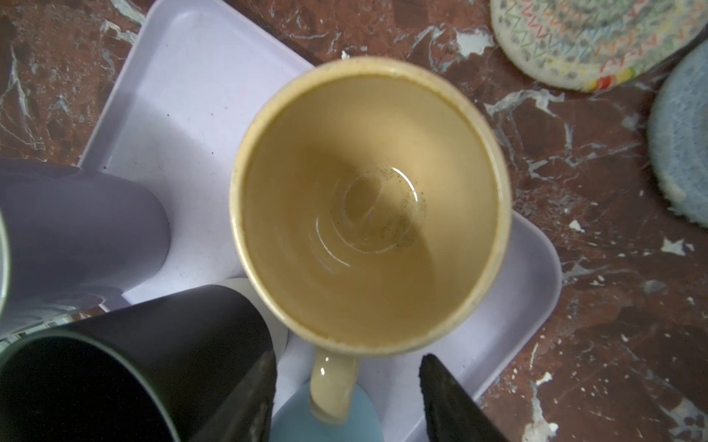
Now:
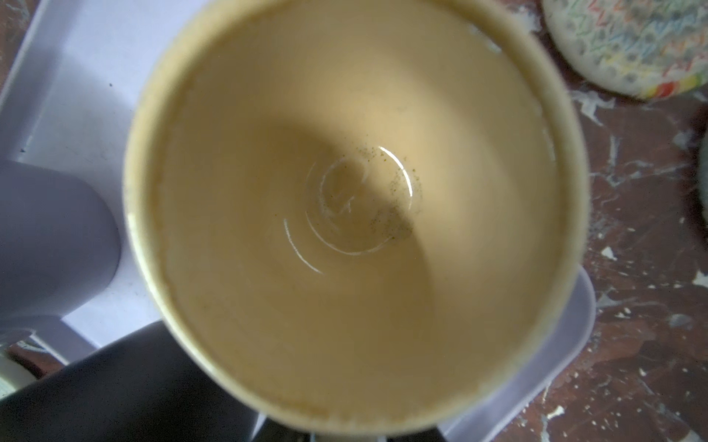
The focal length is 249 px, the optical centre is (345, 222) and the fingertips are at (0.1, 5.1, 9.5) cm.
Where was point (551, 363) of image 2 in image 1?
[528, 325]
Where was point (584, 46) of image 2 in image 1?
[528, 54]
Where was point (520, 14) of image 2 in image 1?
[476, 35]
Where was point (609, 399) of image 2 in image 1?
[595, 365]
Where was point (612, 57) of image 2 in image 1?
[553, 61]
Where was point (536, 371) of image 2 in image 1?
[516, 333]
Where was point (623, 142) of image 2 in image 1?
[577, 129]
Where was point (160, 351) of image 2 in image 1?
[203, 302]
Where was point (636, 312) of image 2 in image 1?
[610, 280]
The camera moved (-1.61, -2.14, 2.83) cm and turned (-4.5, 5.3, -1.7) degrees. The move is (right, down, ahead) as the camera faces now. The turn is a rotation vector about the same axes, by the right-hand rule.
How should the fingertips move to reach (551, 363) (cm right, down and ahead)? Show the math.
Match in image 1: (528, 325)
Lens distortion: small
Corrected for the turn = (528, 325) rotated by (4.5, -5.3, 1.7) degrees = (488, 302)
Parallax in x = 488 − 551 = -63 px
Pixels from centre = 488 − 345 = 143 px
Depth = (focal length × move right − pixels from centre × move ahead) / parallax = (249 × (-1.61) − 143 × 2.83) / (-63) = (-400.89 − 404.69) / (-63) = -805.58 / (-63) = 12.8 cm
Right of the camera ≈ 10.6 cm
Down from the camera ≈ 6.8 cm
Offset = (right, down, depth) − fingertips = (10.6, 6.8, 12.8) − (0.1, 5.1, 9.5) = (10.5, 1.7, 3.3) cm
If I closed now, would that point be between the fingertips? no
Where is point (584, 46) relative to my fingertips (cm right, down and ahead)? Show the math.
Match in image 1: (528, 54)
Lens distortion: small
Corrected for the turn = (528, 54) rotated by (4.5, -5.3, 1.7) degrees = (509, 41)
Parallax in x = 509 − 584 = -75 px
Pixels from centre = 509 − 345 = 164 px
Depth = (focal length × move right − pixels from centre × move ahead) / parallax = (249 × (-1.61) − 164 × 2.83) / (-75) = (-400.89 − 464.12) / (-75) = -865.01 / (-75) = 11.5 cm
Right of the camera ≈ 11.1 cm
Down from the camera ≈ -7.6 cm
Offset = (right, down, depth) − fingertips = (11.1, -7.6, 11.5) − (0.1, 5.1, 9.5) = (11.0, -12.7, 2.0) cm
If I closed now, would that point be between the fingertips? no
